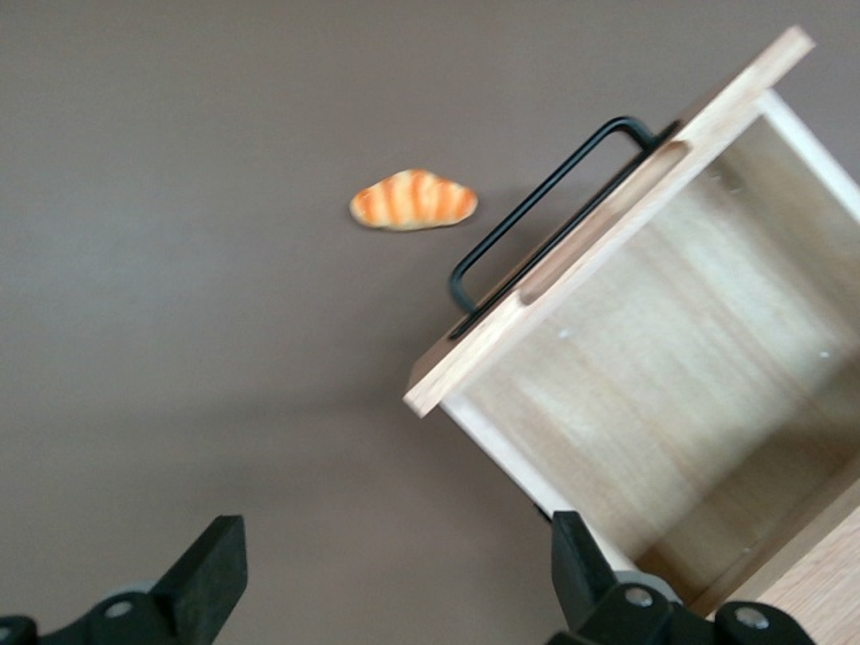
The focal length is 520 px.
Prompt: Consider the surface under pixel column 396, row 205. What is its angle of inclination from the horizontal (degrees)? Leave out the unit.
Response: 11

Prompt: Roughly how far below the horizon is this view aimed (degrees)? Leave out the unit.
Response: 86

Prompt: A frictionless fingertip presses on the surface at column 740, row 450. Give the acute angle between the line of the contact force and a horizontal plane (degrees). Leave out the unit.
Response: 87

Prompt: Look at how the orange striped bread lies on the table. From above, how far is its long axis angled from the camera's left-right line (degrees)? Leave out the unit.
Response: 1

